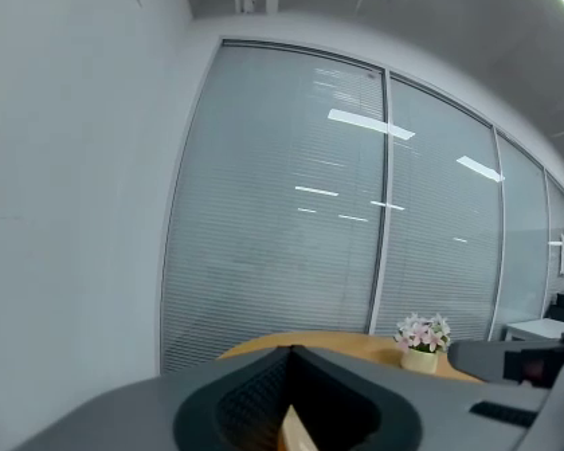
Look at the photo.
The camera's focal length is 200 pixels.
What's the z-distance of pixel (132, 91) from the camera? ~29.9 inches
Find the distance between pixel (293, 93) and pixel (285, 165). ~17.6 inches
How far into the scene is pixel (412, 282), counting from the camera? ~38.3 inches
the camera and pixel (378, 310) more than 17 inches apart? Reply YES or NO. YES
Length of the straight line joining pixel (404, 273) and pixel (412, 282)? ~3.2 inches
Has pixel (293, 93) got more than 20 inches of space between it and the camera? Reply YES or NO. YES
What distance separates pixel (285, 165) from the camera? ~38.9 inches
